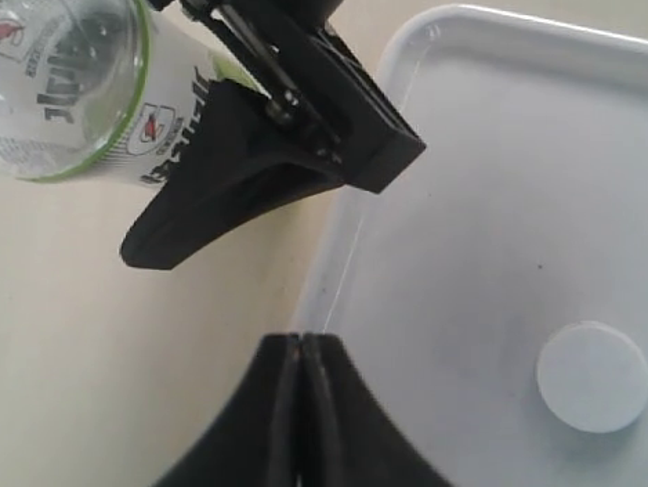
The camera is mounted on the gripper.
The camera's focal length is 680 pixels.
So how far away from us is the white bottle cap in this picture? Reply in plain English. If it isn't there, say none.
Its depth is about 10.7 inches.
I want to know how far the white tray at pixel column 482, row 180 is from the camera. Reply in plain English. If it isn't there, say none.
It's 11.5 inches away.
